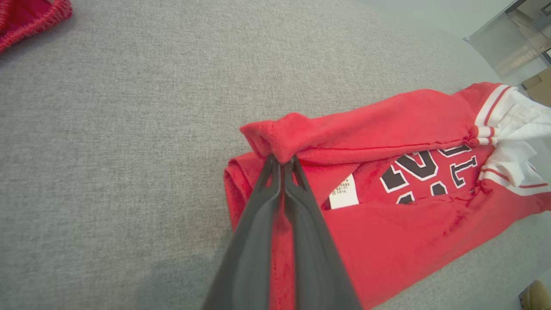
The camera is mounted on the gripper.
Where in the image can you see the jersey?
(387,129)

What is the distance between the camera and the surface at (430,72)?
0.299 m

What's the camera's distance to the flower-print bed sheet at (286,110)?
not in the image

